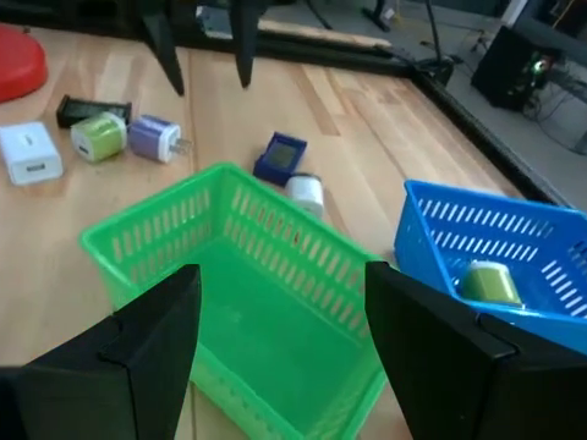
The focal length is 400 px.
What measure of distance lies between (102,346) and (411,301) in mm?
59

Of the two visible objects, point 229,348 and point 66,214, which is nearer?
point 229,348

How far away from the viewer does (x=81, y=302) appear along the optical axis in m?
0.22

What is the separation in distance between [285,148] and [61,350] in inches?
13.13

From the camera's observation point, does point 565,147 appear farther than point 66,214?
Yes

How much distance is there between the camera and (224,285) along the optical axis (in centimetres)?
25.6

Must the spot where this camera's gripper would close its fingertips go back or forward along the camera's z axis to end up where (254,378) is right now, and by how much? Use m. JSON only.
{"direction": "forward", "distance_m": 0.107}

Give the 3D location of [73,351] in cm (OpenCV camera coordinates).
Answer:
(-3.4, 2.1, 5.9)

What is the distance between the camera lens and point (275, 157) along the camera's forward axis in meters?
0.36

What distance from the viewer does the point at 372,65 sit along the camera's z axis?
626 millimetres

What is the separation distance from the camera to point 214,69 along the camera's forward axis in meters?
0.51

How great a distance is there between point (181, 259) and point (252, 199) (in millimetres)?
62

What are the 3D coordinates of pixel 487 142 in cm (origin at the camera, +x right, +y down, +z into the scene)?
(23.3, -9.4, 50.4)

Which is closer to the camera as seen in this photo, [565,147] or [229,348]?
[229,348]

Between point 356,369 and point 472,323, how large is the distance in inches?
6.95

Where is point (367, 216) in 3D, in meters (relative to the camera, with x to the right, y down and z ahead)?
(0.063, -0.003, 0.355)

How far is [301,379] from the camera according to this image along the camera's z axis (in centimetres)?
22.4

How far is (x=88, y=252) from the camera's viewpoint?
185 millimetres

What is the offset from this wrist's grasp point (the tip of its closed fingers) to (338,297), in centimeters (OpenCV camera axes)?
(2.7, 3.0, 13.7)

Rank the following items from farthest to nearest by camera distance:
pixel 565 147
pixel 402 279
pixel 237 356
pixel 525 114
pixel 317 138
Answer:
1. pixel 525 114
2. pixel 565 147
3. pixel 317 138
4. pixel 237 356
5. pixel 402 279

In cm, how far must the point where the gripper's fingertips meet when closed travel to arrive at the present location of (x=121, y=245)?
13.6

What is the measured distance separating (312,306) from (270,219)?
0.06 meters

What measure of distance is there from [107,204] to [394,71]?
1.679ft

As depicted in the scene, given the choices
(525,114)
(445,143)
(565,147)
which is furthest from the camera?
(525,114)

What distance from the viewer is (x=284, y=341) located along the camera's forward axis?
0.24m

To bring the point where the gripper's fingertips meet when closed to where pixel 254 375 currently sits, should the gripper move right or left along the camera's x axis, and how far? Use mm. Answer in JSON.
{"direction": "left", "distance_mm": 21}

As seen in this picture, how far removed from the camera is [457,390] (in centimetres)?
7.0
